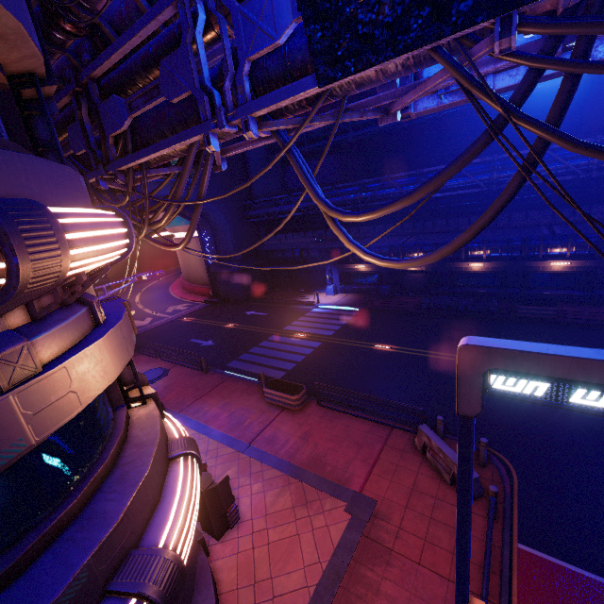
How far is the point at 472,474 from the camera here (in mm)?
4109

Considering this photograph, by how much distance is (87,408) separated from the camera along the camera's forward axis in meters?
4.82

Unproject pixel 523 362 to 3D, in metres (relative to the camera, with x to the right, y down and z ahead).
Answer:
(2.40, 0.66, 3.28)

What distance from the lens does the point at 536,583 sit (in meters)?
7.20

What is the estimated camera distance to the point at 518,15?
3439 mm

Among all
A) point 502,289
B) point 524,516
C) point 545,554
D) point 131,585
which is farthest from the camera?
point 502,289

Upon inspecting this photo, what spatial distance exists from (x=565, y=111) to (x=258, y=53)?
4.57 meters

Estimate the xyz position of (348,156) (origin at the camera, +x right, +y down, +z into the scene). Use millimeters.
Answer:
(5085, -15872, 32875)

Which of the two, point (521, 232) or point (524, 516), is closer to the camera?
point (524, 516)

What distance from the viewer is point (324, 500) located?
32.1ft

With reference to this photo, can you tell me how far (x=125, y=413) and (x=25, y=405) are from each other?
3.04 m

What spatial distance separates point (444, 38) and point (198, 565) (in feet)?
38.0

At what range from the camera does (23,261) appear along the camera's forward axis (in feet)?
8.40

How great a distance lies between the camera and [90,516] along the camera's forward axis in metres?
4.11

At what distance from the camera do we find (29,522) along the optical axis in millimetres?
3762

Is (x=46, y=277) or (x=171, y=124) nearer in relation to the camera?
(x=46, y=277)

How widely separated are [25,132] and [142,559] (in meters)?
6.61

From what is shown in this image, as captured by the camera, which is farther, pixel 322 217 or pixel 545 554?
pixel 322 217

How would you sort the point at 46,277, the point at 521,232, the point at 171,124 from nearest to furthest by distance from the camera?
the point at 46,277 < the point at 171,124 < the point at 521,232

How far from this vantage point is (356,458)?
11.2 m

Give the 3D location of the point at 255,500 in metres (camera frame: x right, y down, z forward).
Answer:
(-1.57, 6.66, 10.12)

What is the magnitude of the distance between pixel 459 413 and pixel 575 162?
22728 mm

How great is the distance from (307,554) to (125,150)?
12374mm
